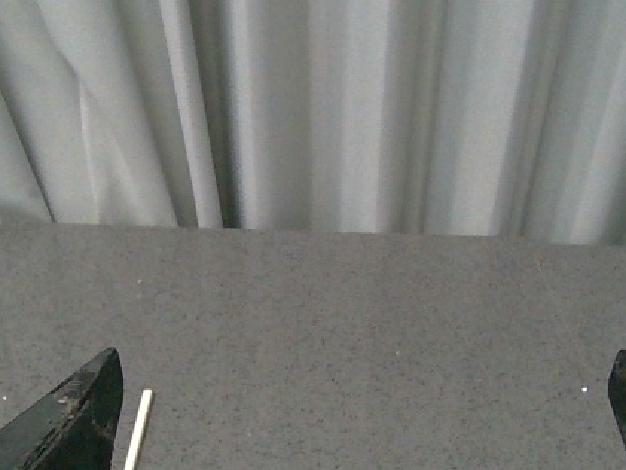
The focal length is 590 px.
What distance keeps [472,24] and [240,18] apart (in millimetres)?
235

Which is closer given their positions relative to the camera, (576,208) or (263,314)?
(263,314)

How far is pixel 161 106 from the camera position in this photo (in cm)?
65.7

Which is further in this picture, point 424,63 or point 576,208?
point 576,208

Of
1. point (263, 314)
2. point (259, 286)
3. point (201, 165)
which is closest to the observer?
point (263, 314)

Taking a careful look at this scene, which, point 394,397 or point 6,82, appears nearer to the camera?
point 394,397

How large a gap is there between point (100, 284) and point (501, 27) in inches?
19.00

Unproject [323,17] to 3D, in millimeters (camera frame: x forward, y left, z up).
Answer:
(616, -11, 228)

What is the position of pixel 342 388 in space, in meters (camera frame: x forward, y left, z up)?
(0.487, -0.024, -0.126)

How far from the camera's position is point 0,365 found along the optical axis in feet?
1.67

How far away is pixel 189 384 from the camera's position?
0.49 m

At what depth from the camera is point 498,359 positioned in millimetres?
518

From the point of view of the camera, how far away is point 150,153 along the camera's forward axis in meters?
0.67

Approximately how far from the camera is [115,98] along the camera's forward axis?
62.1cm

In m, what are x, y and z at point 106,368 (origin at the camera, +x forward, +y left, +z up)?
(0.090, 0.032, -0.020)

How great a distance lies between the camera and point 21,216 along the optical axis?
716 mm

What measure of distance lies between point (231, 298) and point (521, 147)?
360 millimetres

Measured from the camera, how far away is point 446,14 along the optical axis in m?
0.61

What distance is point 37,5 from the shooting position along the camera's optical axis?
0.60 m

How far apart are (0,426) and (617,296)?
0.57 meters

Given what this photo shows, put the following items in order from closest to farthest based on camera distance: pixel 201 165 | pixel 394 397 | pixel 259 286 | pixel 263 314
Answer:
pixel 394 397
pixel 263 314
pixel 259 286
pixel 201 165

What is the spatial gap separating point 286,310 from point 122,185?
267 millimetres

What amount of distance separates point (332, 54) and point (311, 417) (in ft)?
1.24
